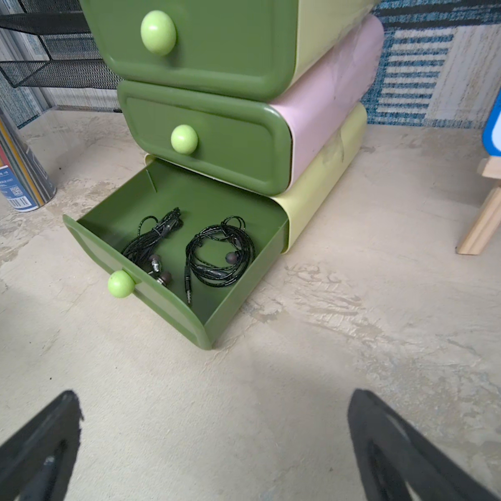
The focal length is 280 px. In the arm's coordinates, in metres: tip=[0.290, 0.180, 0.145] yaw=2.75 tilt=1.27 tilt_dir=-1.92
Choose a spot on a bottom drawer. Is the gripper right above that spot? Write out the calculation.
Bottom drawer: pixel (166, 186)
Going straight down, the gripper lands at: (245, 484)
Offset right in the picture: about -0.087 m
Offset up in the picture: about 0.303 m
Picture right, in the arm's axes = (cos(yaw), sin(yaw)) = (cos(2.75), sin(2.75)) = (-0.924, 0.382)
Picture up, in the arm's axes = (-sin(yaw), cos(yaw)) = (-0.382, -0.924)
Move = offset right * picture right + offset up * picture up = -0.087 * (-0.924, 0.382) + 0.303 * (-0.382, -0.924) = (-0.035, -0.313) m
New position = tip + move = (0.290, 0.180) + (-0.035, -0.313) = (0.255, -0.133) m
Distance to move = sqrt((-0.035)^2 + (-0.313)^2) = 0.315 m
Lined up (within 0.02 m)? 0.315 >= 0.02, so no
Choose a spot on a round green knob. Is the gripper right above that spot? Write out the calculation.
Round green knob: pixel (158, 30)
Going straight down, the gripper lands at: (245, 484)
Offset right in the picture: about -0.032 m
Offset up in the picture: about 0.203 m
Picture right, in the arm's axes = (cos(yaw), sin(yaw)) = (cos(2.75), sin(2.75)) = (-0.924, 0.382)
Picture up, in the arm's axes = (-sin(yaw), cos(yaw)) = (-0.382, -0.924)
Move = offset right * picture right + offset up * picture up = -0.032 * (-0.924, 0.382) + 0.203 * (-0.382, -0.924) = (-0.048, -0.200) m
New position = tip + move = (0.290, 0.180) + (-0.048, -0.200) = (0.242, -0.020) m
Distance to move = sqrt((-0.048)^2 + (-0.200)^2) = 0.206 m
Lined up (within 0.02 m)? 0.206 >= 0.02, so no
